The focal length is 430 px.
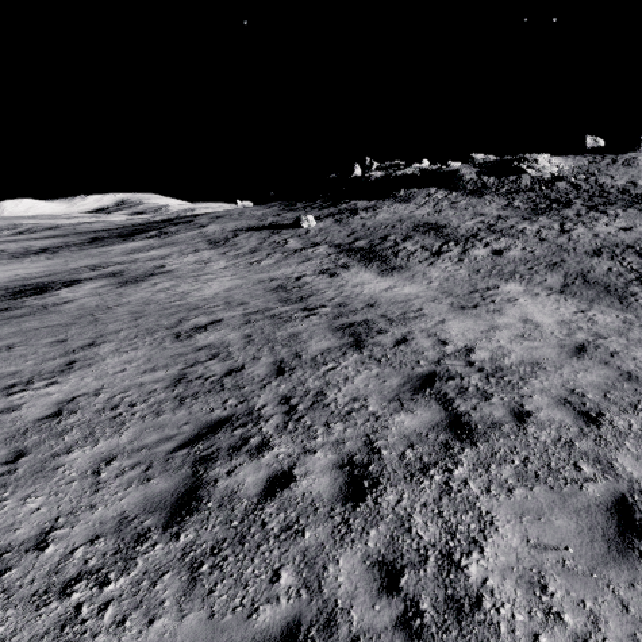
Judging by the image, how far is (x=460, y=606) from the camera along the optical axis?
410 cm

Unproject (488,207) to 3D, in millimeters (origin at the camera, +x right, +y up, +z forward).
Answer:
(14016, 9525, 34501)

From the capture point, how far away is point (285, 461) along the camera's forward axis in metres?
6.40

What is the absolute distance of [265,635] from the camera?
4022mm

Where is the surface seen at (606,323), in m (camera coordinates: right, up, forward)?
(8.13, -0.05, 11.83)

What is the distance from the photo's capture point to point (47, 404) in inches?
342

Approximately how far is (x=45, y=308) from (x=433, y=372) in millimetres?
14453

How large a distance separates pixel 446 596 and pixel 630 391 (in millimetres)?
5831

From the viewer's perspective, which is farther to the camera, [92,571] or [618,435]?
[618,435]

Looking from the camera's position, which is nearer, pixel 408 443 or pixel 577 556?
pixel 577 556

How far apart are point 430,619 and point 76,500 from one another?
14.9ft

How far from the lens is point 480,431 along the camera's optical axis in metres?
6.77

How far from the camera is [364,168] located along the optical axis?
77.0 m

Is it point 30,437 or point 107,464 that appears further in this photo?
point 30,437

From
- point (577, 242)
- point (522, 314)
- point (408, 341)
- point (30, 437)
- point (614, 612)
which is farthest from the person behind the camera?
point (577, 242)

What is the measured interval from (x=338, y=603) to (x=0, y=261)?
116 feet

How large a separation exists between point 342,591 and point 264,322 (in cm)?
932

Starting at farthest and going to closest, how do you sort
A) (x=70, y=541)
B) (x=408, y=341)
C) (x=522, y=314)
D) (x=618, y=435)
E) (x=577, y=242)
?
(x=577, y=242) → (x=522, y=314) → (x=408, y=341) → (x=618, y=435) → (x=70, y=541)

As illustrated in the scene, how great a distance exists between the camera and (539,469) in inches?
229

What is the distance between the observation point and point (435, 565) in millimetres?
4518

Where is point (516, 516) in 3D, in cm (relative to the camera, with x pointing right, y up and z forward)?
(229, -225, 507)

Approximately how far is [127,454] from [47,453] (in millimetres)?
1233

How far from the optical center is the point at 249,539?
16.7 ft
